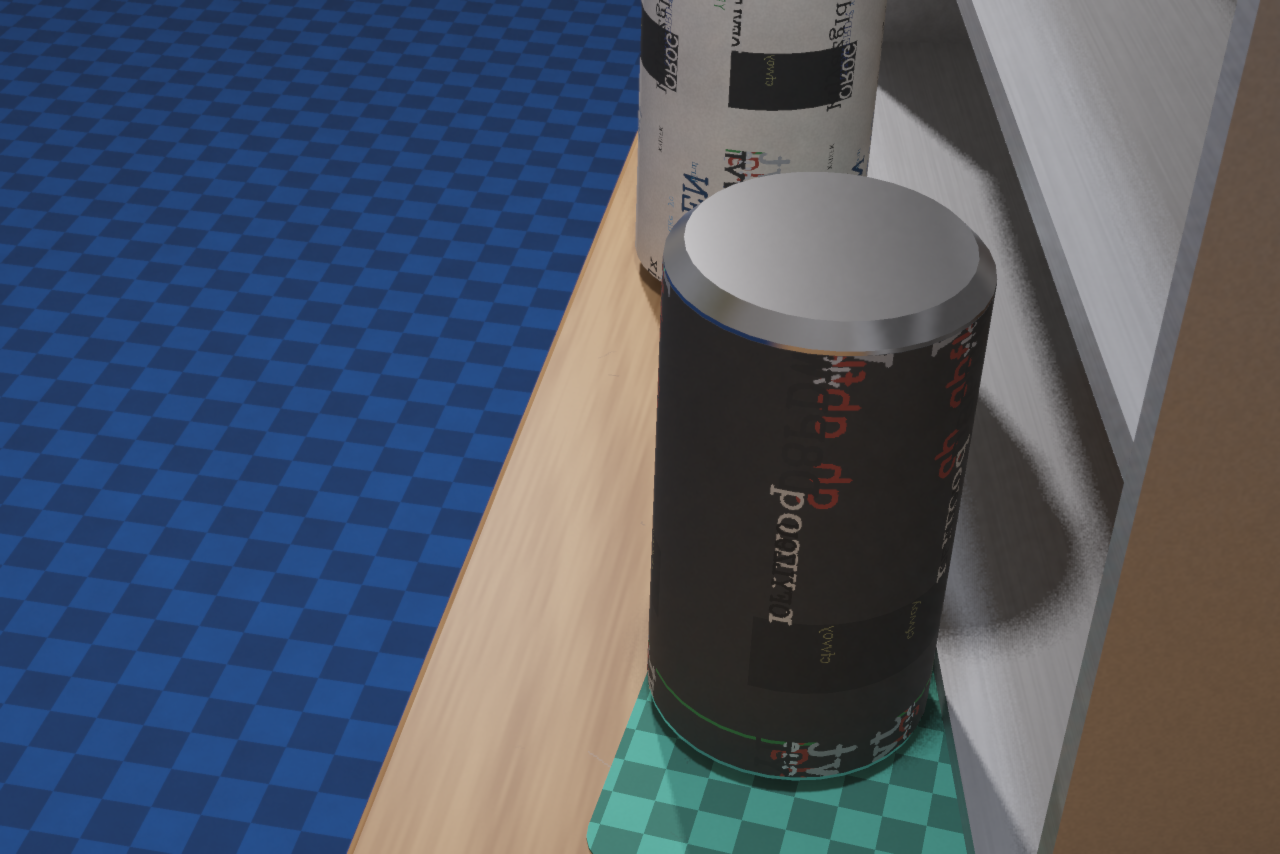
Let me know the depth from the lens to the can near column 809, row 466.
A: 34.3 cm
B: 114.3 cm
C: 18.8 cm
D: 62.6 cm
A
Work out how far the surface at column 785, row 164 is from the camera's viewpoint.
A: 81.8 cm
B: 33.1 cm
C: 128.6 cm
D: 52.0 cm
D
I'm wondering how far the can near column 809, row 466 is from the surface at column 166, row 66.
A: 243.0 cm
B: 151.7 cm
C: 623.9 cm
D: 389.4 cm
A
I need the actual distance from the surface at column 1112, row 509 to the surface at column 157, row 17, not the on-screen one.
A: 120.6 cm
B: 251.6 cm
B
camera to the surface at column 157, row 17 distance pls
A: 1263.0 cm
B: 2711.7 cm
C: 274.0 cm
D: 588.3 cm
C
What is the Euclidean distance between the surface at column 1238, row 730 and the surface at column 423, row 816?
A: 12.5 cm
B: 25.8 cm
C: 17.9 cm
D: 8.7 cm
C
